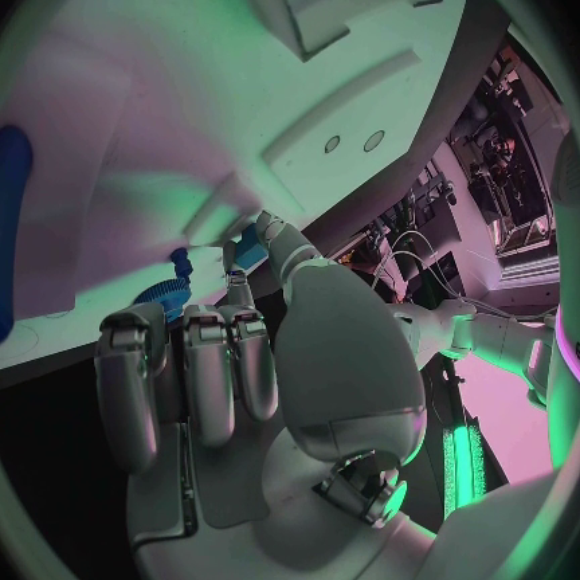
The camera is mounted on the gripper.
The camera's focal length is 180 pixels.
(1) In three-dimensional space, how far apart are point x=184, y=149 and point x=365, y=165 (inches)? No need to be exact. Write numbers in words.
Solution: seven inches
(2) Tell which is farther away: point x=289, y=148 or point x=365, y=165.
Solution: point x=365, y=165
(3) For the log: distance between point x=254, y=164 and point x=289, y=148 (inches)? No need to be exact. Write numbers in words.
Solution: one inch
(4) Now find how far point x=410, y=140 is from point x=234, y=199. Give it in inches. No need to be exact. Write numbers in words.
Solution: eight inches
